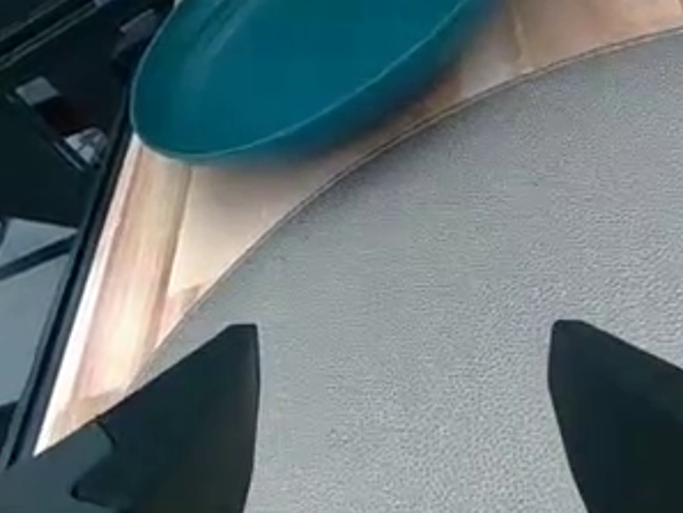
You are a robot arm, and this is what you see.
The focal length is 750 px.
the spot at pixel column 77, row 399 observed depth - 287 mm.
farther from camera (the spot at pixel column 277, row 228 vs the spot at pixel column 19, row 277) - The spot at pixel column 19, row 277.
closer: the spot at pixel column 297, row 56 or the spot at pixel column 479, row 244 - The spot at pixel column 479, row 244.
the spot at pixel column 297, row 56 to the spot at pixel column 19, row 277 dist - 1940 mm.
3D distance between the spot at pixel column 479, row 244 and the spot at pixel column 277, row 228 - 87 mm.
the spot at pixel column 77, row 399 to the spot at pixel column 518, row 111 dist - 195 mm.
the spot at pixel column 518, row 111 range from camera - 251 mm.
